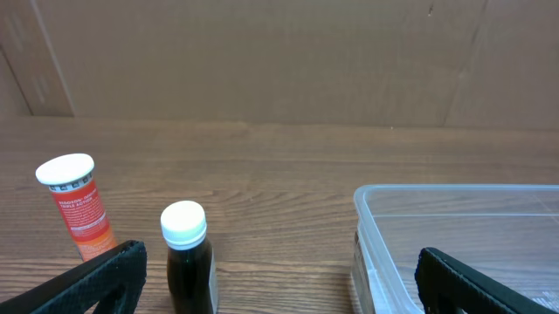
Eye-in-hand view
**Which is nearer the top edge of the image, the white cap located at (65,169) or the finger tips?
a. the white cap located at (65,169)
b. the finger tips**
a

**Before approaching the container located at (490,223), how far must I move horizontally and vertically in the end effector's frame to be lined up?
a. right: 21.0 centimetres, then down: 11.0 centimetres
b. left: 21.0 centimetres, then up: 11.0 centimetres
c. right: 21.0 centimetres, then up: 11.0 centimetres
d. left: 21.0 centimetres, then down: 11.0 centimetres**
a

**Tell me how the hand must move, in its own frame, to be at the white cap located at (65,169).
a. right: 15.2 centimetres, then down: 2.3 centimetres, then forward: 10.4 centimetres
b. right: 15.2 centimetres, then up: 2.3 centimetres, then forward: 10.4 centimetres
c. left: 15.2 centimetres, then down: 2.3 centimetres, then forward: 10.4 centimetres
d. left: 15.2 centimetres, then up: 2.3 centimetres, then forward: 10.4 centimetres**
c

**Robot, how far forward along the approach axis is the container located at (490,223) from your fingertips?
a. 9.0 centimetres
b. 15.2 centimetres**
b

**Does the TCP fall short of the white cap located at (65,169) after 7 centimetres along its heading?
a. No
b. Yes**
b

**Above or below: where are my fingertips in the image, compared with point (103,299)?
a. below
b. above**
b

